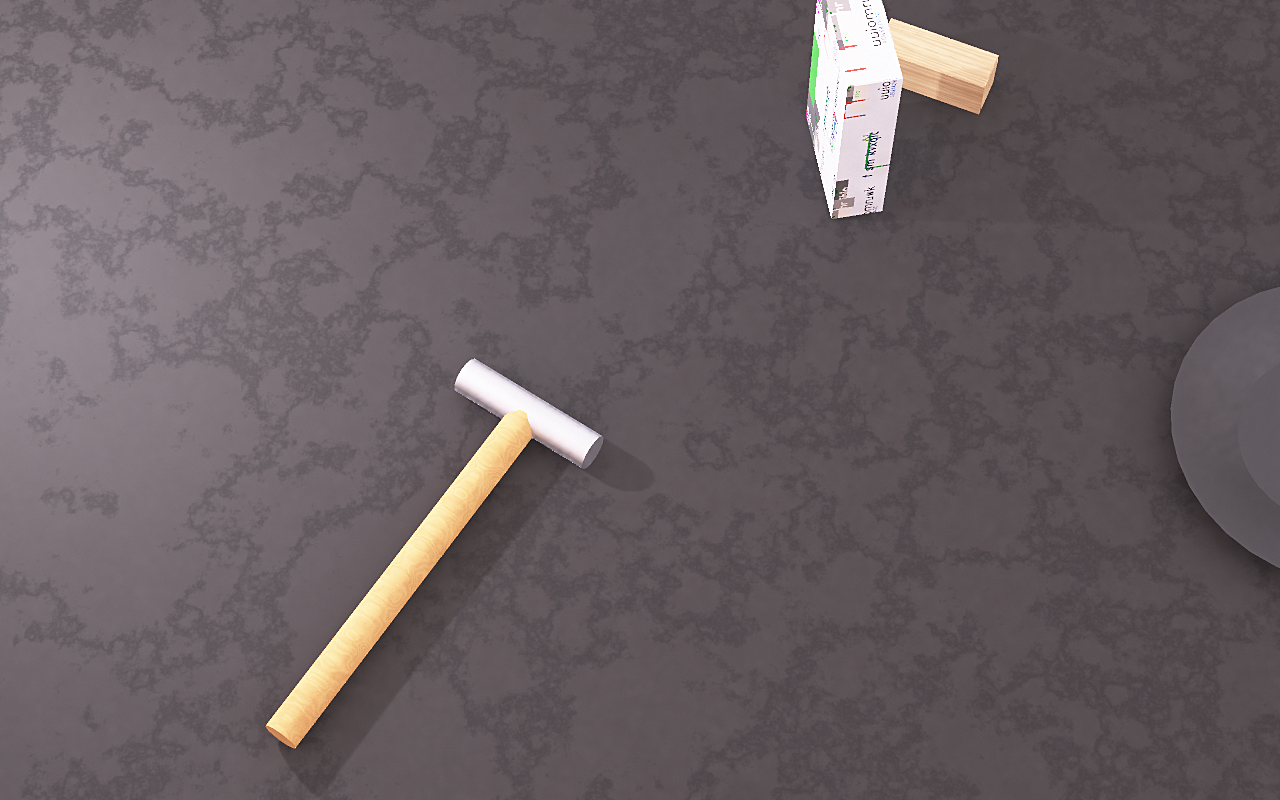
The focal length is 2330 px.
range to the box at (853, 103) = 5.2 ft.
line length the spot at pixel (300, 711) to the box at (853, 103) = 1.8 ft.
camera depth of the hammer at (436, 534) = 5.2 ft.
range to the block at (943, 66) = 5.7 ft.
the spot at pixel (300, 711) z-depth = 5.0 ft.
